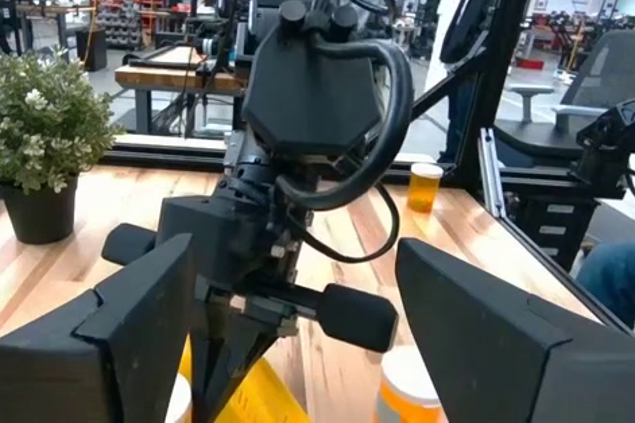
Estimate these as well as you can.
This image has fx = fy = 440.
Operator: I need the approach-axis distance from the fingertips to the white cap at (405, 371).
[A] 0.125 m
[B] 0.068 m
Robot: [A] 0.125 m
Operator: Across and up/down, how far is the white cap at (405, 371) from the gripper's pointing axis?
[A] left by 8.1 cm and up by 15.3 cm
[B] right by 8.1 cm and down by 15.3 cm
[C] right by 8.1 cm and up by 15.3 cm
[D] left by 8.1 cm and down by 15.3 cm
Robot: [B] right by 8.1 cm and down by 15.3 cm
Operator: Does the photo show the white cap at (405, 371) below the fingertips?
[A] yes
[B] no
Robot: [A] yes
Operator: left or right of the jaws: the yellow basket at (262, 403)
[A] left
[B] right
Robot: [A] left
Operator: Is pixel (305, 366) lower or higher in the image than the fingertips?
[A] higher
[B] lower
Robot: [B] lower
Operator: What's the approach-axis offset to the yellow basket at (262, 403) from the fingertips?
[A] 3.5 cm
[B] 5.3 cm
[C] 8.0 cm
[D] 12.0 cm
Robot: [D] 12.0 cm
